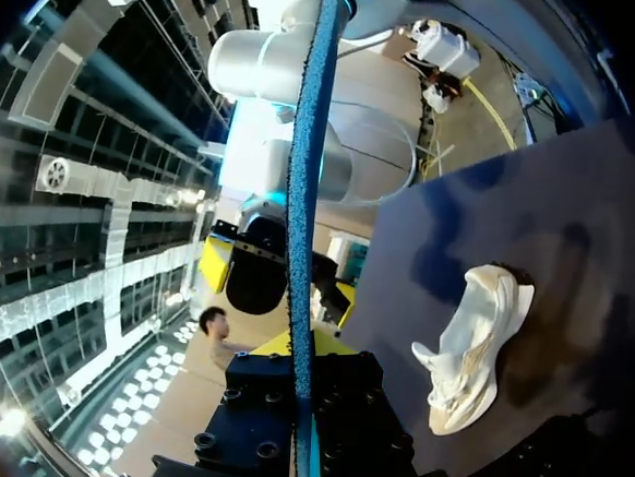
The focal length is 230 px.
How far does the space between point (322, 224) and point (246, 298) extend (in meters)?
2.013

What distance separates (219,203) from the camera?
2199 millimetres

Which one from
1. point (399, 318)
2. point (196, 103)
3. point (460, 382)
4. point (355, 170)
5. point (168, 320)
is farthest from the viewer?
point (168, 320)

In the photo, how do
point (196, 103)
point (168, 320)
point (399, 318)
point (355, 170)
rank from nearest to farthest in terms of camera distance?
point (399, 318)
point (355, 170)
point (196, 103)
point (168, 320)

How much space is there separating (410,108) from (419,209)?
217.6 cm

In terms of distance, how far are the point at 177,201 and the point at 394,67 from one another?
19.128 feet

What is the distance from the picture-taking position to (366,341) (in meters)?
0.743

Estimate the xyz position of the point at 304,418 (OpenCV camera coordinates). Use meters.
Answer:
(-0.004, 0.067, 0.066)

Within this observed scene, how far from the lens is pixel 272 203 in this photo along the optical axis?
33.3 cm

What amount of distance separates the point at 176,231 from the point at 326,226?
5.655m

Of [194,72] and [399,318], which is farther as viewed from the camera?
[194,72]

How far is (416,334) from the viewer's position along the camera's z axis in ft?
1.623

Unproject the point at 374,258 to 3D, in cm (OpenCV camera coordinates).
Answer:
(23.4, 8.0, 92.2)

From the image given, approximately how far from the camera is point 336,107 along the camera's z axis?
6.662 feet

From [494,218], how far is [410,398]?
0.425 metres

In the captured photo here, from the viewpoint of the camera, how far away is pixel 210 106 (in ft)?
17.366

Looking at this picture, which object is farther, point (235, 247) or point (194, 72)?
point (194, 72)

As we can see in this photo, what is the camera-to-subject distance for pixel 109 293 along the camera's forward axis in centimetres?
307.6

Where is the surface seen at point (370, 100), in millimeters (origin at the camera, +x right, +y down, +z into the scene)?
(577, -1451, 2089)

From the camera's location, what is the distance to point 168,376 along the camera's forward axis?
451.8cm

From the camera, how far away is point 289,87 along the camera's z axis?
0.862 ft

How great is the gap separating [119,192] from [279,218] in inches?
177.19

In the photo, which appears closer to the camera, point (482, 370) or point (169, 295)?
point (482, 370)
